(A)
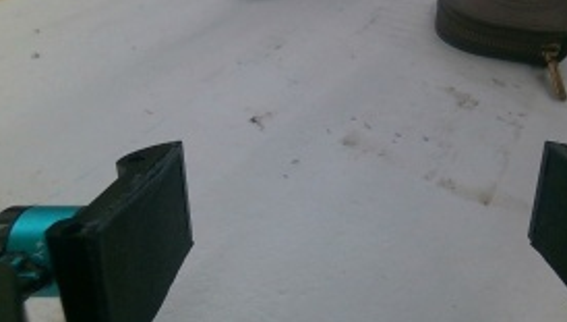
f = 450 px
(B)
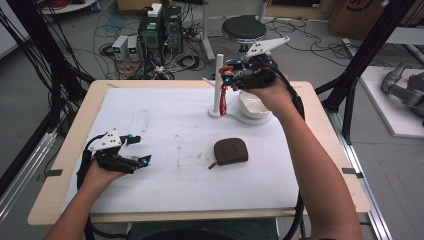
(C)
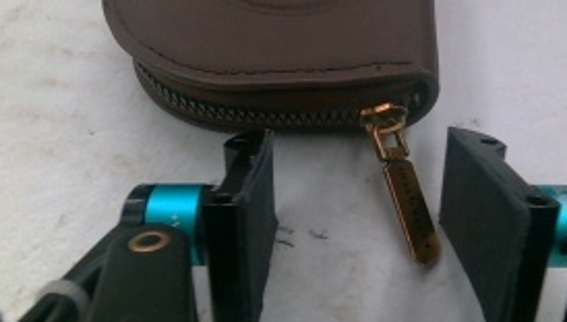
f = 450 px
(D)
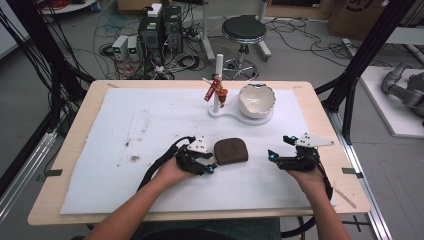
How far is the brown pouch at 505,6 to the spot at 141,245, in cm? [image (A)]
approx. 27.5cm
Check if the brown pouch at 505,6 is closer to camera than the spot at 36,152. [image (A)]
no
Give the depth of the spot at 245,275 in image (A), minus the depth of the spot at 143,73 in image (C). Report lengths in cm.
5.2cm
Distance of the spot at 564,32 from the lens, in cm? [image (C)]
approx. 13.2cm
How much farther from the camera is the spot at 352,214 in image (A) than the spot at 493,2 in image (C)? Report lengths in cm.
4.8cm
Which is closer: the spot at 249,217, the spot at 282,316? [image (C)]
the spot at 249,217
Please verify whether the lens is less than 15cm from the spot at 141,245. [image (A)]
yes
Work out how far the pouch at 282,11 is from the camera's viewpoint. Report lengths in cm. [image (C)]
approx. 10.7cm
